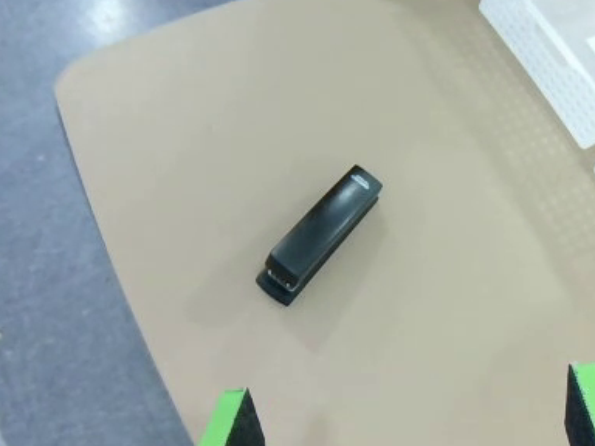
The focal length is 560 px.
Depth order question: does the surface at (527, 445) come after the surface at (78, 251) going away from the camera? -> Nope.
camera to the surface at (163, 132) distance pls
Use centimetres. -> About 47.3 centimeters.
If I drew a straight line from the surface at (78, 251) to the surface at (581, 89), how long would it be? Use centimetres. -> About 123.2 centimeters.
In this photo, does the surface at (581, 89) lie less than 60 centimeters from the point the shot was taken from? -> Yep.
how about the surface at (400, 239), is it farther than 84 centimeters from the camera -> Nope.
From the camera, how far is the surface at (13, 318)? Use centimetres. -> About 128.0 centimeters.
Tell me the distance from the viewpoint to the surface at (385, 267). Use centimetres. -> About 44.7 centimeters.
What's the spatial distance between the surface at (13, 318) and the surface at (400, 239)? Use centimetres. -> About 117.2 centimeters.
